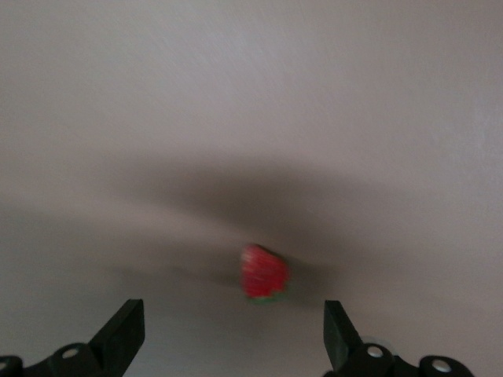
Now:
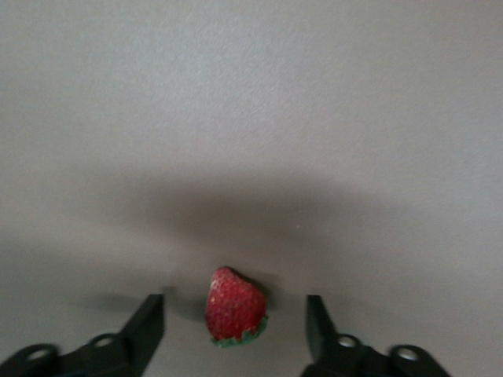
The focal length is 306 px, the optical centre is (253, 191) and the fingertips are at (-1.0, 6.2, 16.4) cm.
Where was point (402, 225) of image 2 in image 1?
[398, 207]
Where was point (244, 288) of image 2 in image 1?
[271, 259]
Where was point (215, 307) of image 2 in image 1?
[249, 274]
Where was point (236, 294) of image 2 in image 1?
[265, 263]
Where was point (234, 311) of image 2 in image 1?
[265, 276]
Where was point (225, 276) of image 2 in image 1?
[255, 250]
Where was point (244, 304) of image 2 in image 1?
[271, 270]
